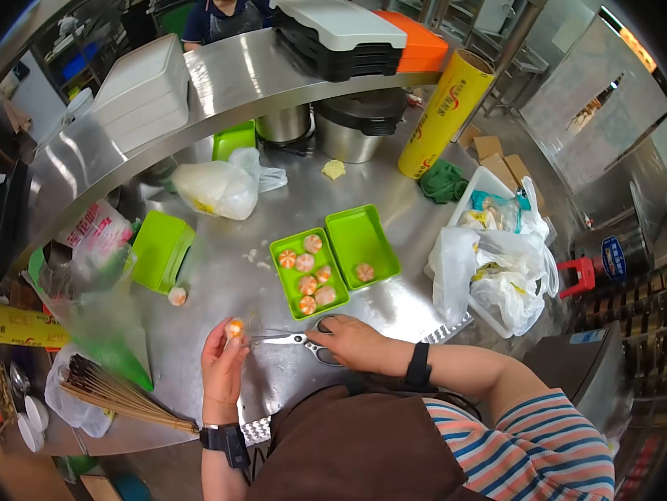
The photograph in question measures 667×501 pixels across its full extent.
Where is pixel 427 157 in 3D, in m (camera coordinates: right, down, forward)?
(0.228, -0.225, 0.562)

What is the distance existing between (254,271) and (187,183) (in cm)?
24.1

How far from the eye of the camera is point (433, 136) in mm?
500

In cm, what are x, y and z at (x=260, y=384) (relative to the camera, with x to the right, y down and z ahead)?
(-15.4, 28.2, 47.7)

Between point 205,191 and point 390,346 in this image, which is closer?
point 390,346

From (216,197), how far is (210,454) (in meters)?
0.459

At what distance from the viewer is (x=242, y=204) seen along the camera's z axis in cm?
49.3

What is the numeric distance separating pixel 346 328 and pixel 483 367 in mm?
235

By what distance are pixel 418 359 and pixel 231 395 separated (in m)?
0.295

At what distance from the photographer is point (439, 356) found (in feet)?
1.064

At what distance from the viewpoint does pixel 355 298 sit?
21.81 inches

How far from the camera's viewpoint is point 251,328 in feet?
1.614

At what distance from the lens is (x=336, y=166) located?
0.621 metres

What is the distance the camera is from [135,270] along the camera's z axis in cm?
42.7

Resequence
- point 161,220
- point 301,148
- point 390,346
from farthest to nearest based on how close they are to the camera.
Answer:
point 301,148, point 161,220, point 390,346

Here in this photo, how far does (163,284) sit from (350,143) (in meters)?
0.546

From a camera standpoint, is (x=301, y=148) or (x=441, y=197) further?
(x=301, y=148)

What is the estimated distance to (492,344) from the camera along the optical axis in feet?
4.234

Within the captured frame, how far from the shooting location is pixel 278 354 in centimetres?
47.8

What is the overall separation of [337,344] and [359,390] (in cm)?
9.3

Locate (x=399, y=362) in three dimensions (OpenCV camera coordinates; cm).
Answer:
(10.0, 16.7, 35.0)

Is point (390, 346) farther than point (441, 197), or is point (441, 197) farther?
point (441, 197)

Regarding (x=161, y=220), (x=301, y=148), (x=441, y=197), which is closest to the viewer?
(x=161, y=220)
